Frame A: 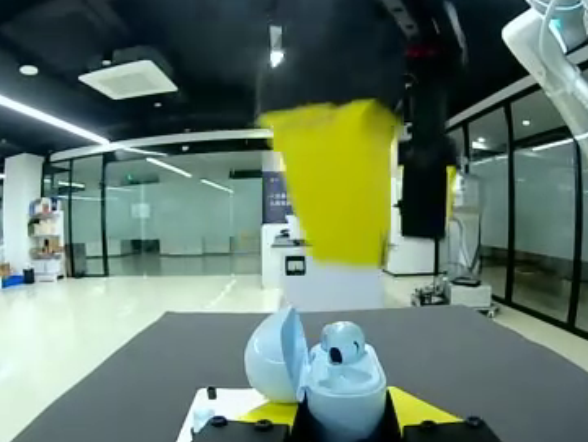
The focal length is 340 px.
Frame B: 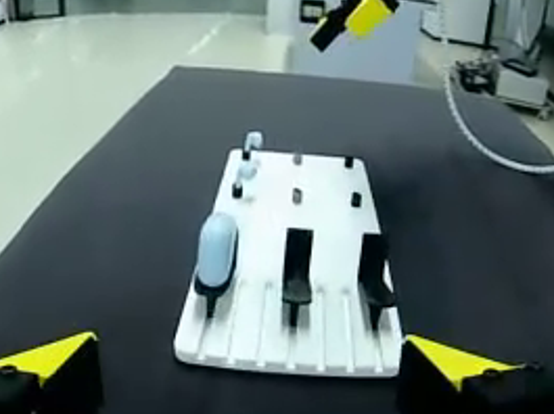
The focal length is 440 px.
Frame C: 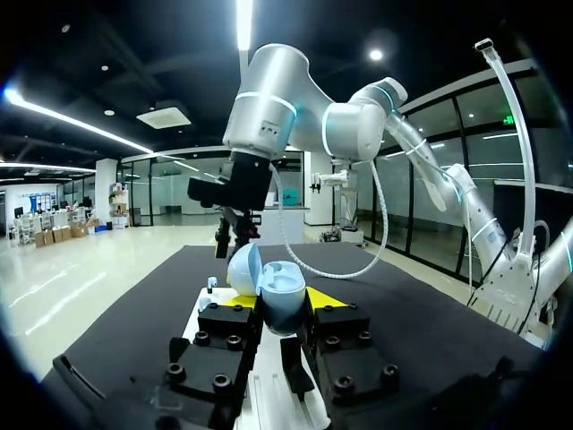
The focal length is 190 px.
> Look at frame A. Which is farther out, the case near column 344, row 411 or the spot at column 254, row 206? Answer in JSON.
{"answer": "spot at column 254, row 206"}
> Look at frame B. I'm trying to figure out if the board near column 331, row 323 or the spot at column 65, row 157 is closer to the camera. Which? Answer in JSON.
{"answer": "board near column 331, row 323"}
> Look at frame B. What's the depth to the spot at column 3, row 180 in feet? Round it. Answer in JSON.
{"answer_ft": 6}
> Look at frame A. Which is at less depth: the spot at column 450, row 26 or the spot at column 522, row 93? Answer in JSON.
{"answer": "spot at column 450, row 26"}
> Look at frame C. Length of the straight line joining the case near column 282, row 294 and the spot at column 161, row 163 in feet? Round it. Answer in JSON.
{"answer_ft": 18}
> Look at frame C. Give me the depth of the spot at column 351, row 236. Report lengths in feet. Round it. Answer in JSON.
{"answer_ft": 9}
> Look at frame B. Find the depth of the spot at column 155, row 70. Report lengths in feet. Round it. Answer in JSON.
{"answer_ft": 9}
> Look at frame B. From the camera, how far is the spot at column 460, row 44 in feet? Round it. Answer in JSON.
{"answer_ft": 13}
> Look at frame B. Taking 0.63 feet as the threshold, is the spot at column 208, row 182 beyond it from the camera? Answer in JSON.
{"answer": true}
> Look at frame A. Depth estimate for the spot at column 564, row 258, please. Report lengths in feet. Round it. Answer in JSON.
{"answer_ft": 7}
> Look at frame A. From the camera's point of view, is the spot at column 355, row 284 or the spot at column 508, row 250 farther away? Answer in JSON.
{"answer": "spot at column 508, row 250"}
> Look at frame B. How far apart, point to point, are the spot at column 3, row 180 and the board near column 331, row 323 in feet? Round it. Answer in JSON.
{"answer_ft": 6}
